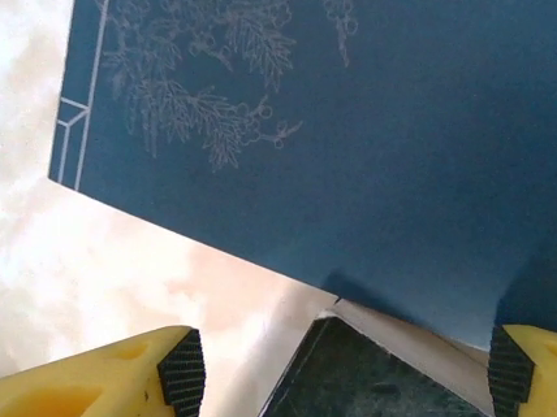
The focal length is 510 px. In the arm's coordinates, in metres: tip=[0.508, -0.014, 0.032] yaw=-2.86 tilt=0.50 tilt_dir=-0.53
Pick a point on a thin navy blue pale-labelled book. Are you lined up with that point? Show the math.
Thin navy blue pale-labelled book: at (357, 75)
Spot straight below the gripper: (359, 336)
Gap right in the image ~ 0.000 m
Gap up in the image ~ 0.050 m
Image right, in the arm's axes = (cos(yaw), sin(yaw)) = (cos(-2.86), sin(-2.86)) = (-0.961, -0.278)
Image up, in the arm's axes = (-sin(yaw), cos(yaw)) = (0.278, -0.961)
Move = gap right * image right + gap up * image up = 0.000 * (-0.961, -0.278) + 0.050 * (0.278, -0.961) = (0.014, -0.048) m
Goal = tip + move = (0.508, -0.014) + (0.014, -0.048) = (0.522, -0.062) m
Distance to move = sqrt(0.014**2 + (-0.048)**2) = 0.050 m
Lined up (within 0.02 m)? 0.050 >= 0.02, so no
